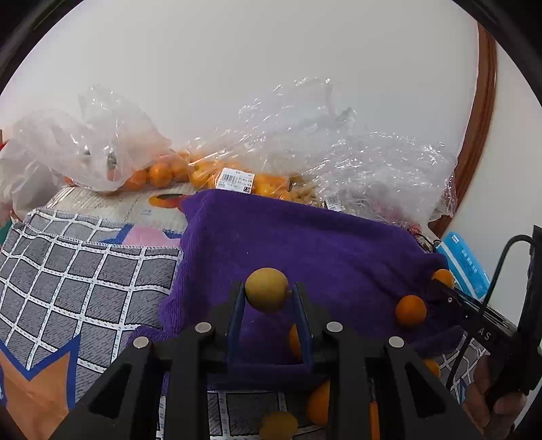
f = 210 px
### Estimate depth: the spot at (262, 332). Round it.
15 cm.

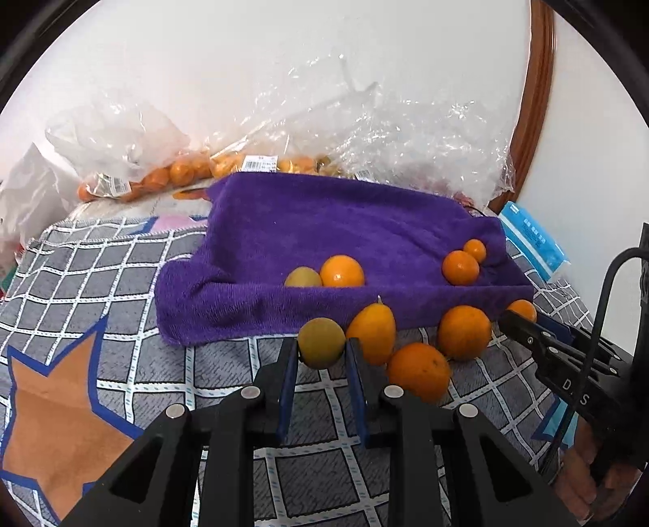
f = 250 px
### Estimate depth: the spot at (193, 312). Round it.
13 cm.

